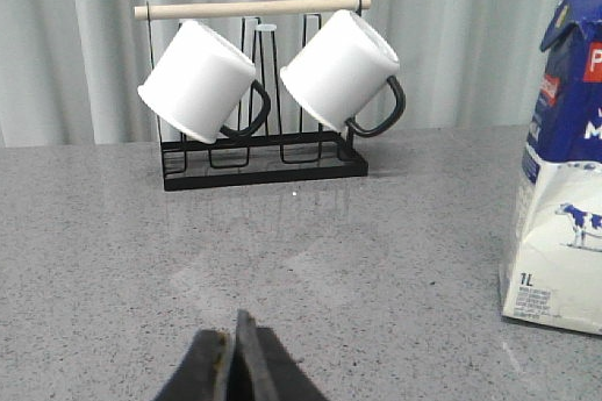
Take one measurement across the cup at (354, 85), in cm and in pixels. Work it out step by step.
True span ~ 11.6 cm
Edge pixels: (310, 41), (393, 124)
Span in the image = sqrt((393 - 310)**2 + (124 - 41)**2) = 117 px
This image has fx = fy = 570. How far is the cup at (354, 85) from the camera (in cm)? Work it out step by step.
Distance = focal length * true span / span in the image = 570 * 11.6 / 117 = 56.5 cm
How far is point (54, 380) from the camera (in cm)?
34.4
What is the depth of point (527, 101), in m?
0.787
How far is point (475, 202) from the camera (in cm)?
55.7
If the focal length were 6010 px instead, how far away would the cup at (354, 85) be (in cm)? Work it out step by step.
Distance = focal length * true span / span in the image = 6010 * 11.6 / 117 = 595.9 cm
